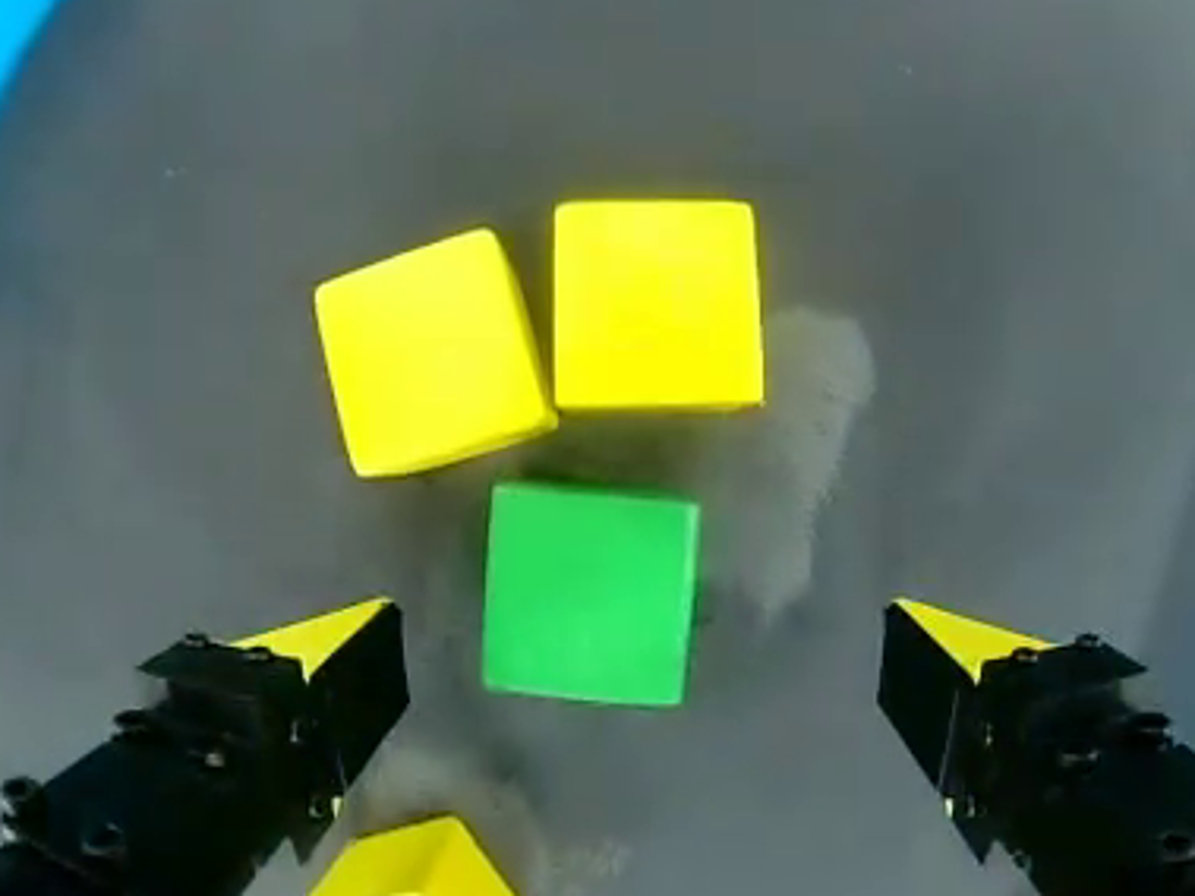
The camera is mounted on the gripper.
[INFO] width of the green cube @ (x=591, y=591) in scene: 28 millimeters.
